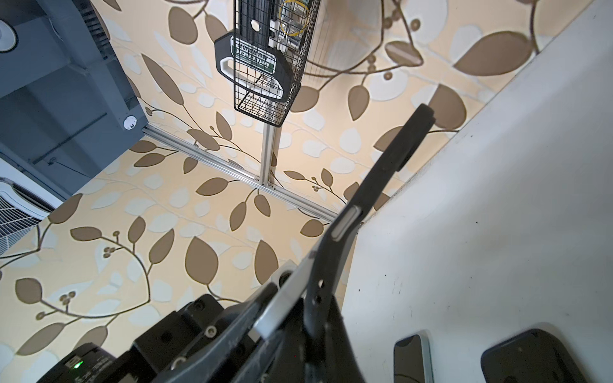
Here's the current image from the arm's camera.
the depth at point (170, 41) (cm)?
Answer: About 55.8 cm from the camera.
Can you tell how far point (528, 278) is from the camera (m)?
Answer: I'd say 0.214 m.
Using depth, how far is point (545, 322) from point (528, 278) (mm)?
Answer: I'd say 38 mm.
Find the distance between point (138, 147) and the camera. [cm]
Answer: I'd estimate 85.2 cm.
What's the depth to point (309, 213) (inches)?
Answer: Close to 35.2 in.
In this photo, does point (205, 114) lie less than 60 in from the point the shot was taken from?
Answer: yes
